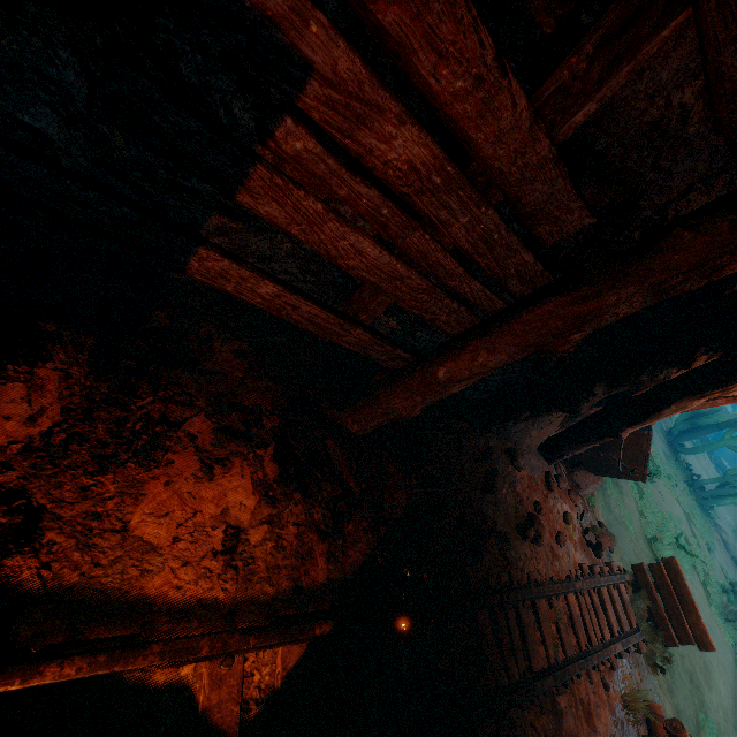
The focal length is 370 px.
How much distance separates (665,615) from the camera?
5.59 metres

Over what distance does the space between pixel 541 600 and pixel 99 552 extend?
4.35 m

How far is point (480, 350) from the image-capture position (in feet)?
7.54

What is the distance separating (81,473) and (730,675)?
1601 cm

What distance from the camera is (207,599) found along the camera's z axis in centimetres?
195

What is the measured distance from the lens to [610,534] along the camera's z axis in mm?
6879

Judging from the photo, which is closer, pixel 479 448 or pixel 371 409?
pixel 371 409

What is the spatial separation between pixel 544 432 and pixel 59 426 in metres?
5.01

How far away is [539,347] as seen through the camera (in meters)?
2.19

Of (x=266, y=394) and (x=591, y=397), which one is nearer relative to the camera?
(x=266, y=394)

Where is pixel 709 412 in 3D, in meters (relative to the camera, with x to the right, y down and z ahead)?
(18.89, 2.45, 20.39)

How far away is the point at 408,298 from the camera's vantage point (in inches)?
84.7

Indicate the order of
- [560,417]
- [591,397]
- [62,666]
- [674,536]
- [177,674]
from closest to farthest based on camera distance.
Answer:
[62,666], [177,674], [591,397], [560,417], [674,536]

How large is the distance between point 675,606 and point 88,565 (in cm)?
753

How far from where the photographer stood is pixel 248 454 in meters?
2.41

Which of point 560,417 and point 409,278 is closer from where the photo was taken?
point 409,278

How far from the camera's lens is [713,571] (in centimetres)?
1339

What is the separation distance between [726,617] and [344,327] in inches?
724

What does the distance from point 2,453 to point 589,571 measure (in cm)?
646

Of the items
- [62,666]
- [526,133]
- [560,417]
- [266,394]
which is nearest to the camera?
[526,133]

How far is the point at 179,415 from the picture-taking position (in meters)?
2.27

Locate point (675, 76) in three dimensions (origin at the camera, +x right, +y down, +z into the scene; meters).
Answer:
(1.38, -1.31, 1.66)

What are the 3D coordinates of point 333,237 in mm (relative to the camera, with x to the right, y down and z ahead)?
(-166, -618, 1743)
